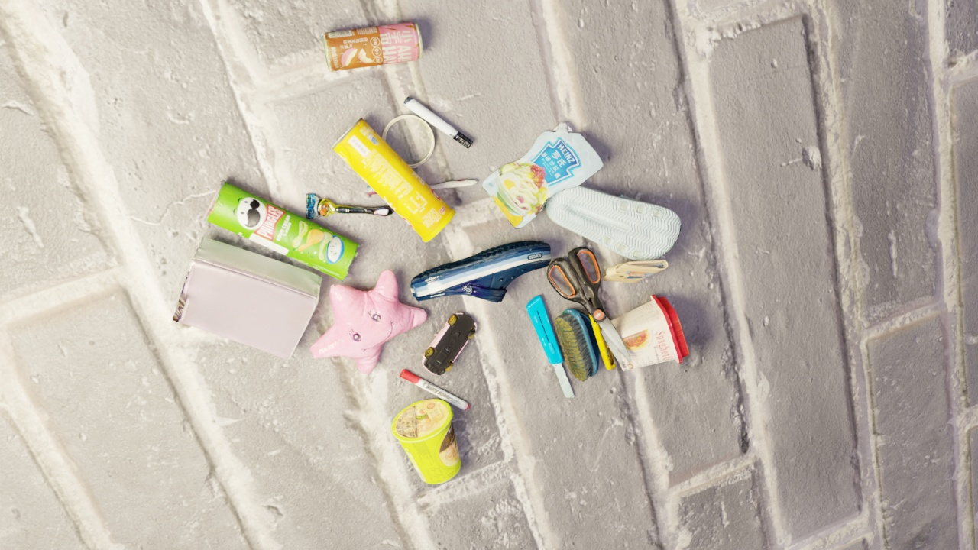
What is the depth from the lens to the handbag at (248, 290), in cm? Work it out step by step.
Edges: (186, 277), (311, 319)
True size parallel to the image plane ~ 20.9 cm
Apparent size = sqrt((311 - 186)**2 + (319 - 277)**2) = 132 px
Focal length ~ 700 px
Depth = focal length * true size / apparent size = 700 * 20.9 / 132 = 110.8 cm
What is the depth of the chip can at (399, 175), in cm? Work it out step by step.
Edges: (345, 132), (443, 229)
True size parallel to the image plane ~ 22.0 cm
Apparent size = sqrt((443 - 345)**2 + (229 - 132)**2) = 138 px
Depth = focal length * true size / apparent size = 700 * 22.0 / 138 = 111.6 cm
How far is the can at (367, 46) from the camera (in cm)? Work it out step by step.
Edges: (325, 52), (421, 39)
True size parallel to the image plane ~ 14.9 cm
Apparent size = sqrt((421 - 325)**2 + (52 - 39)**2) = 97 px
Depth = focal length * true size / apparent size = 700 * 14.9 / 97 = 107.5 cm
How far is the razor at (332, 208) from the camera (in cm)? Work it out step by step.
Edges: (306, 209), (392, 209)
True size parallel to the image plane ~ 14.2 cm
Apparent size = 392 - 306 = 86 px
Depth = focal length * true size / apparent size = 700 * 14.2 / 86 = 115.6 cm
